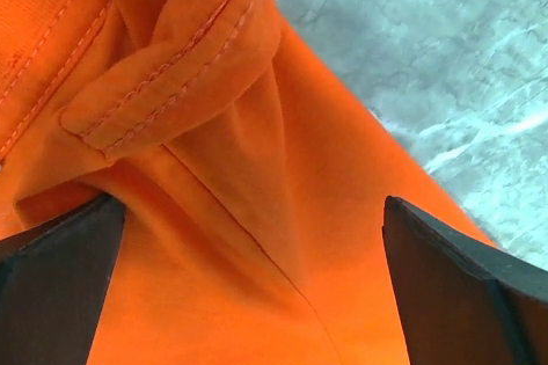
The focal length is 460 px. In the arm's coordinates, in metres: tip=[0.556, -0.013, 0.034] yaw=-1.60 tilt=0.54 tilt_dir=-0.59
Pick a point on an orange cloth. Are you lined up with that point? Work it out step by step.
Orange cloth: pixel (128, 63)
Spot straight below the gripper: (250, 202)
Error right in the image ≈ -0.033 m
Error up in the image ≈ 0.050 m
Image right, in the arm's axes = (cos(yaw), sin(yaw)) = (cos(-1.60), sin(-1.60)) = (-0.029, -1.000)
Image up, in the arm's axes = (-sin(yaw), cos(yaw)) = (1.000, -0.029)
Move = error right × image right + error up × image up = -0.033 × (-0.029, -1.000) + 0.050 × (1.000, -0.029) = (0.051, 0.032) m
New position = tip + move = (0.556, -0.013) + (0.051, 0.032) = (0.607, 0.019) m
Length of the move = √(0.051² + 0.032²) = 0.060 m
Lined up (within 0.02 m)? 0.060 ≥ 0.02, so no
